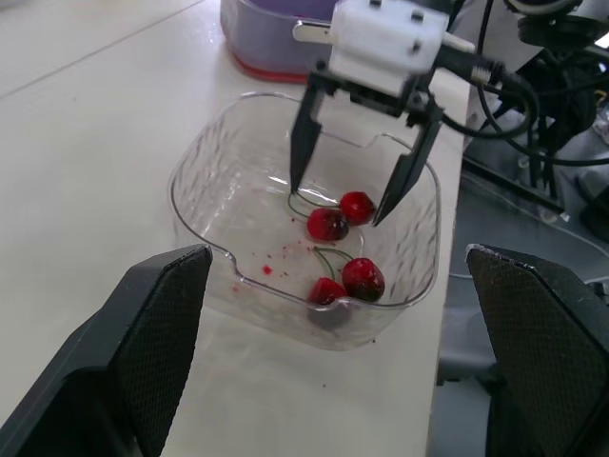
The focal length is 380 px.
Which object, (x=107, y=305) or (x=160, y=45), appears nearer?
(x=107, y=305)

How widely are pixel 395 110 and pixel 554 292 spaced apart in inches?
6.52

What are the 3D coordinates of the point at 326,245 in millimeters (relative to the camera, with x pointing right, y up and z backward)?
(17, -12, -289)

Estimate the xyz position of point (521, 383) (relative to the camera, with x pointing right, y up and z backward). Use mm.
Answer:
(44, -31, -75)

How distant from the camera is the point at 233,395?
20.5cm

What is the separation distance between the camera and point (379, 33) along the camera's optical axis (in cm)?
15.6

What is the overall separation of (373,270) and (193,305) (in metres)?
0.182

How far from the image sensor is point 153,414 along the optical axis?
0.066m

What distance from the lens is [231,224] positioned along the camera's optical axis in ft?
0.910

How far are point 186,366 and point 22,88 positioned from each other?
34.5 cm

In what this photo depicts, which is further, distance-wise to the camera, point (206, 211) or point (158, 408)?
point (206, 211)

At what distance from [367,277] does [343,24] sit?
0.151m

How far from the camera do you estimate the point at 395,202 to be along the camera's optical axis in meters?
0.257

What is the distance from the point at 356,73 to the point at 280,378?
0.557 feet

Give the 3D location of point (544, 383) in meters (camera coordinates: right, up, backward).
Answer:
(0.044, -0.028, -0.068)

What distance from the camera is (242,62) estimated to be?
15.92 inches

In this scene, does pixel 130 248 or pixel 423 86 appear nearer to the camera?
pixel 423 86

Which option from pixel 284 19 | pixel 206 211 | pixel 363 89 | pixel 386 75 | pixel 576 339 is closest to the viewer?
pixel 576 339

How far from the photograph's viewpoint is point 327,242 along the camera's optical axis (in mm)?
291

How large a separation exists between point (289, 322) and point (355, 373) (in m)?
0.051

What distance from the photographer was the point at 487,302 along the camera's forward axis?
91 mm

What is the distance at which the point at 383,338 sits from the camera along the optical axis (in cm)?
25.3

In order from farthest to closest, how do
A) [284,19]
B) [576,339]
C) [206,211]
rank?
[284,19]
[206,211]
[576,339]
